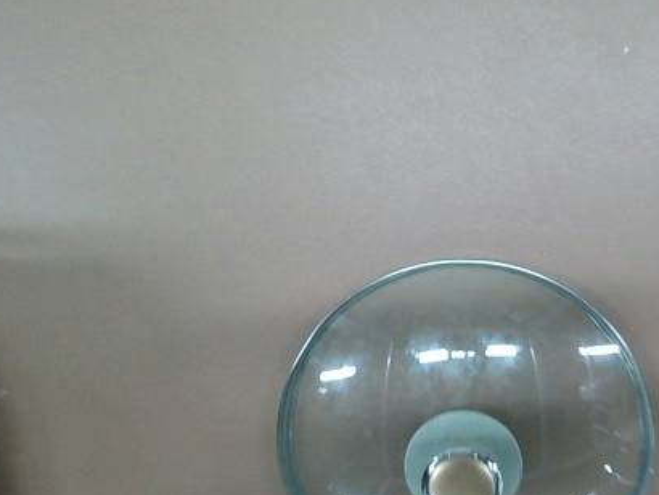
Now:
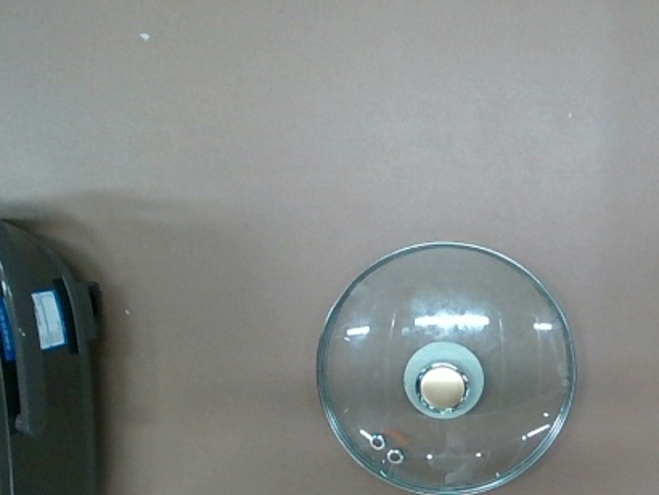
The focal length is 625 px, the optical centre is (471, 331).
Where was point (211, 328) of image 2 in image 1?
[123, 407]
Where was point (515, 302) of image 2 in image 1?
[559, 342]
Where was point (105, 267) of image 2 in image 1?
out of view
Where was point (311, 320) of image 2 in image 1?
[263, 386]
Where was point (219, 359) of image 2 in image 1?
[140, 448]
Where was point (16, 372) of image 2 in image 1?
out of view
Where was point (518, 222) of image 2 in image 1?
[556, 221]
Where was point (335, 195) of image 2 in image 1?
[279, 201]
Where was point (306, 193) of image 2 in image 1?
[236, 202]
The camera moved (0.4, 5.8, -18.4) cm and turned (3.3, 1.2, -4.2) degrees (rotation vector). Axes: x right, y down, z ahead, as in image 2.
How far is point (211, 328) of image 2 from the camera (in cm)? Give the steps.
Same point in image 1: (123, 407)
Lens distortion: small
Corrected for the turn = (123, 407) rotated by (-3.3, -1.2, 4.2) degrees = (97, 418)
Disparity in x = 97 − 211 = -114 px
Pixels from centre = 97 − 471 = -374 px
Depth = (focal length × move right − pixels from centre × move ahead) ÷ disparity = (625 × 0.4 − (-374) × (-18.4)) ÷ (-114) = (250 − 6881.6) ÷ (-114) = -6631.6 ÷ (-114) = 58.2 cm
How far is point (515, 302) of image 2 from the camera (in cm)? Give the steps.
Same point in image 1: (559, 342)
Lens distortion: small
Corrected for the turn = (559, 342) rotated by (-3.3, -1.2, 4.2) degrees = (544, 384)
Disparity in y = 384 − 302 = 82 px
Pixels from centre = 384 − 331 = 53 px
Depth = (focal length × move down − pixels from centre × move ahead) ÷ disparity = (625 × 5.8 − 53 × (-18.4)) ÷ 82 = (3625 − (-975.2)) ÷ 82 = 4600.2 ÷ 82 = 56.1 cm
